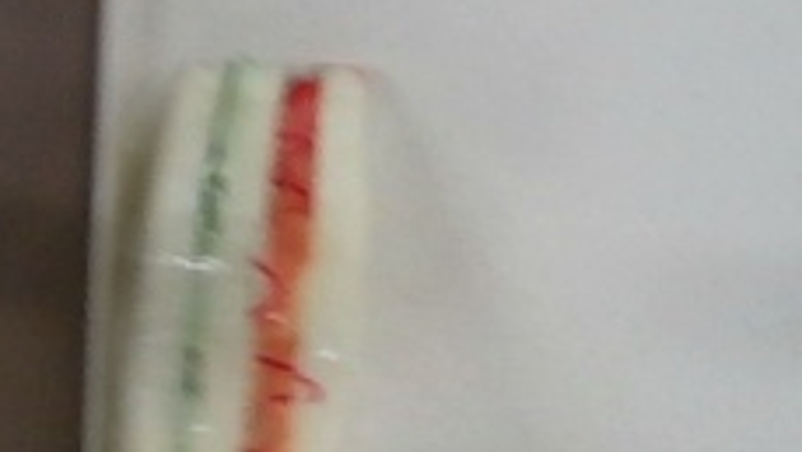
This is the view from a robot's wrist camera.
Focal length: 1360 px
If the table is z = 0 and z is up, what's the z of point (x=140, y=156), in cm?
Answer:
0.0 centimetres
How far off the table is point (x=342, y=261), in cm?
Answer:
2.1 centimetres
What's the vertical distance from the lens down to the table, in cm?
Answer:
34.7 centimetres
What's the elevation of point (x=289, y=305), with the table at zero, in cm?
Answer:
2.9 centimetres
